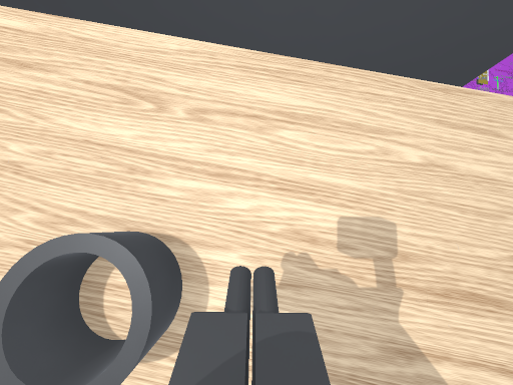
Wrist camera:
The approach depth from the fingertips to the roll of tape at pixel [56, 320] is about 1.7 centimeters.
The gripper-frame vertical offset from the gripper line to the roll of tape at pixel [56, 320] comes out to 6.3 centimeters down.
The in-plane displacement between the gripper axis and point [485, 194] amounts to 22.6 centimeters right and 0.5 centimeters up.
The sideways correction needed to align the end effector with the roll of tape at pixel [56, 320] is 14.7 centimeters left.
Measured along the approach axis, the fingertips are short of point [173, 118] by 13.4 centimeters.
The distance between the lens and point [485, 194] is 17.6 centimeters.
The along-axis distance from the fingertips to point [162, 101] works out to 14.5 centimeters.
